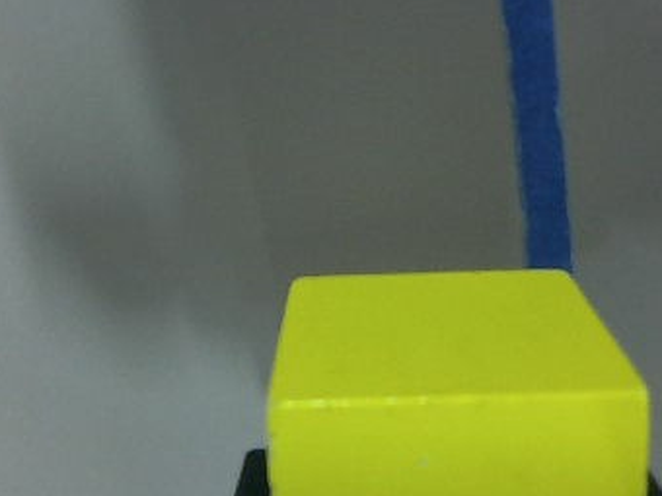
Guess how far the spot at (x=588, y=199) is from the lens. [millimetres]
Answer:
Approx. 186 mm
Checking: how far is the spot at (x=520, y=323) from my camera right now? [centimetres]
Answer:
Approx. 13.6 cm
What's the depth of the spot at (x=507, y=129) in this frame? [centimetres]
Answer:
Approx. 18.1 cm
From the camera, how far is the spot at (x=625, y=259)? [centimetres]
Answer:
Approx. 19.0 cm
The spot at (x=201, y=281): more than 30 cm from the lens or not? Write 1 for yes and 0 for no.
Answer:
0
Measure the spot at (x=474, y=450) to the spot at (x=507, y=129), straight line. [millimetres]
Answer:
Approx. 82 mm
